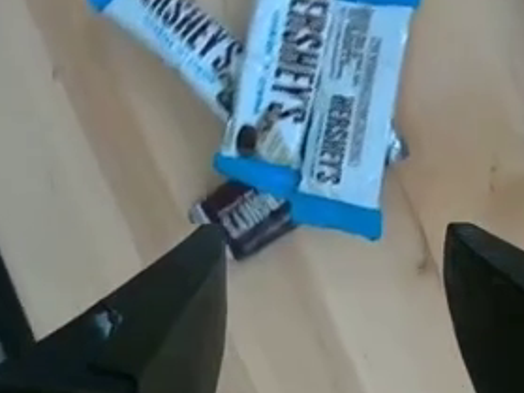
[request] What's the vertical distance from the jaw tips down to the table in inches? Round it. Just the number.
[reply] 5
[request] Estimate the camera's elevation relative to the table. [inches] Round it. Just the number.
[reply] 9
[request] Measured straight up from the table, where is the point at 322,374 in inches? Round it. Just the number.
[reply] 0
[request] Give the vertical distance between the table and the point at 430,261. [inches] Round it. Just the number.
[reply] 0
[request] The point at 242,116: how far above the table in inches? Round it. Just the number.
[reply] 1
